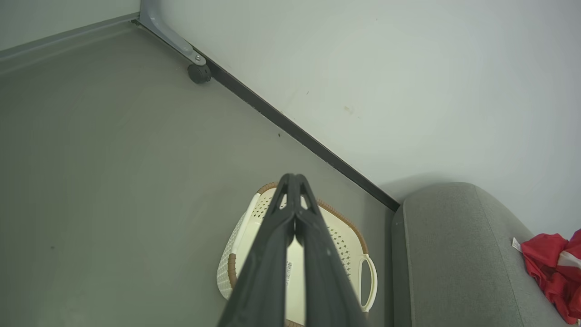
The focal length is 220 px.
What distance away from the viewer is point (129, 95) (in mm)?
518

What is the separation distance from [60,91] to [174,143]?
9.72 inches

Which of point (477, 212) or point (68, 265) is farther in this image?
point (477, 212)

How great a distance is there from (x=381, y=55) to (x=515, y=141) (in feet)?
1.47

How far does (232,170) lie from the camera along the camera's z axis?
0.58 meters

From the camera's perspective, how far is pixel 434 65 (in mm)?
521

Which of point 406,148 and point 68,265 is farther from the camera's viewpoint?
point 406,148

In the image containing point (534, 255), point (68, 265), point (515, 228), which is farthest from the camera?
point (515, 228)

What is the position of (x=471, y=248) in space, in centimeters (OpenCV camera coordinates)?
(43.0, 18.2, 51.5)

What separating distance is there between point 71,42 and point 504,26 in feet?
3.10

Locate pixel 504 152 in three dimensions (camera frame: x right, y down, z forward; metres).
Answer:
(0.607, -0.059, 0.611)

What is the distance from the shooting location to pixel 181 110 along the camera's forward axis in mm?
581

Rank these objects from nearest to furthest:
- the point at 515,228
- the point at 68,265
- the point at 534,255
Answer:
the point at 68,265, the point at 534,255, the point at 515,228

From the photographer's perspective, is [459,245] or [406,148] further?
[406,148]

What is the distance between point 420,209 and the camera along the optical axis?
2.281 feet

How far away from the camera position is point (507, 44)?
0.45 m

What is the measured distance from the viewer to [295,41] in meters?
0.57

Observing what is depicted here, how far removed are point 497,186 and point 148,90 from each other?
1071 millimetres

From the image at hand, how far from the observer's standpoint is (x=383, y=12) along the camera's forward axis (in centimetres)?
47.8

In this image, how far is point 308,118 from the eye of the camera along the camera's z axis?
716 millimetres

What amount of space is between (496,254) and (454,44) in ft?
1.60

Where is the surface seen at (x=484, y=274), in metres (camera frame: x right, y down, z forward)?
(0.421, 0.223, 0.466)

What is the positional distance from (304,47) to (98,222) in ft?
1.95
